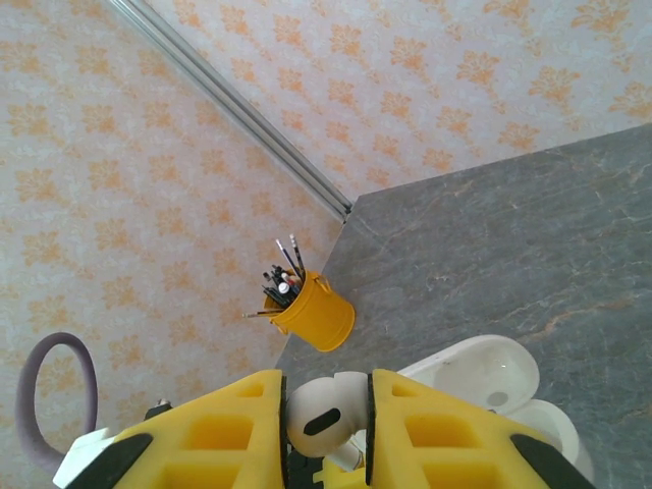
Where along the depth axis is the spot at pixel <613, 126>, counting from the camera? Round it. Depth: 0.50 meters.
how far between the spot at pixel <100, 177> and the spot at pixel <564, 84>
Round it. The distance is about 0.68 meters.
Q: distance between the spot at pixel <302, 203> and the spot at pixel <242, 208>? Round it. Around 0.14 meters.
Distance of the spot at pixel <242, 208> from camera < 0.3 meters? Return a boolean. false
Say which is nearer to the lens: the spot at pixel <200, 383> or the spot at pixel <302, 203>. The spot at pixel <200, 383>, it seems.
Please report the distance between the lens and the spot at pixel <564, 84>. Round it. It's 0.49 meters away.
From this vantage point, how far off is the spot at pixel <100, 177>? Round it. Looks like 0.63 meters.
